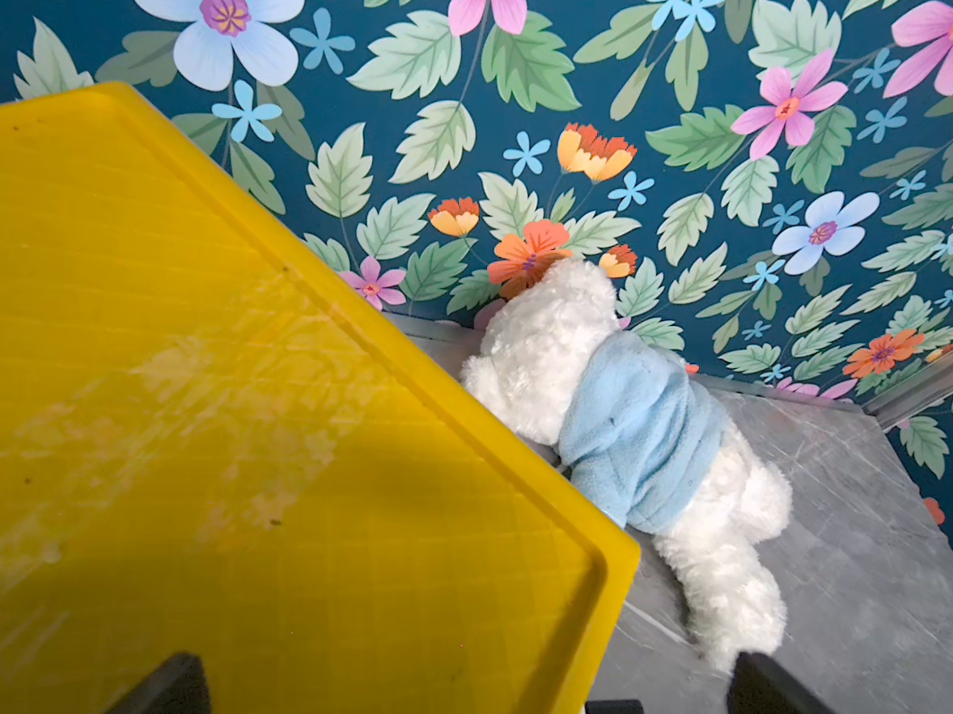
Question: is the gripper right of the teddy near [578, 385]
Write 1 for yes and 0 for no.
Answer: 0

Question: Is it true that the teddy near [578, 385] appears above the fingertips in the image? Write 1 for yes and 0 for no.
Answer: 1

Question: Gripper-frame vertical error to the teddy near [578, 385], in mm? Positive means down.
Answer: 91

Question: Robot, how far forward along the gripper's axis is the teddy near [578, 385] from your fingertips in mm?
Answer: 275

